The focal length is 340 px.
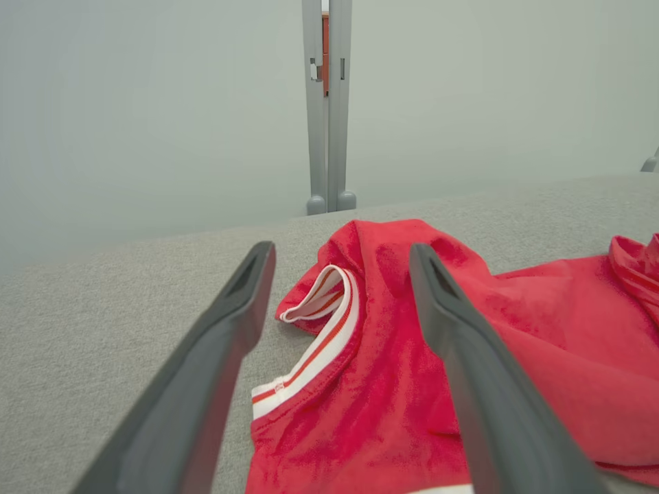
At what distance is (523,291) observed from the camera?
8.27 inches

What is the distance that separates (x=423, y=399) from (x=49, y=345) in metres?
0.270

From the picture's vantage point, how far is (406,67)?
0.607 meters

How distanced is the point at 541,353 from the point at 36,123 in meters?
0.703

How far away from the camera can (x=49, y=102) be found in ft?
1.611

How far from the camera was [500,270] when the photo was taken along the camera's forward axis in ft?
1.000

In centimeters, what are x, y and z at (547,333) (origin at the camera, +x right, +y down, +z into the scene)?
(12.8, 5.1, 19.5)

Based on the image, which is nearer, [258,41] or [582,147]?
[258,41]

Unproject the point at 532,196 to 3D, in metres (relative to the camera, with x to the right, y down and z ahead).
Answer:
(0.279, -0.069, 0.451)

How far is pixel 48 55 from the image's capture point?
458 mm

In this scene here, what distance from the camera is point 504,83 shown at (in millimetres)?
676

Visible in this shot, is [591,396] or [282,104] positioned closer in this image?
[591,396]

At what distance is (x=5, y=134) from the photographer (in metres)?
0.496

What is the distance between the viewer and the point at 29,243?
1.976 ft

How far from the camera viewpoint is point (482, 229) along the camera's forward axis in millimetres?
367

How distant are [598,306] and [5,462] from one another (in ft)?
1.355

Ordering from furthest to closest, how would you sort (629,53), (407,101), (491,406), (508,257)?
(629,53)
(407,101)
(508,257)
(491,406)

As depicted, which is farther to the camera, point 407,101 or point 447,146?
point 447,146

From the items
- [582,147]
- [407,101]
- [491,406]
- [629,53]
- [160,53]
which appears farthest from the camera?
[582,147]

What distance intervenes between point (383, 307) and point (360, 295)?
1.5 cm

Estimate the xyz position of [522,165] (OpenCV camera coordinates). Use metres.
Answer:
(0.481, -0.203, 0.815)

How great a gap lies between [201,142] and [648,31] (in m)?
1.000

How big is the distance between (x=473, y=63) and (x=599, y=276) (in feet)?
1.713
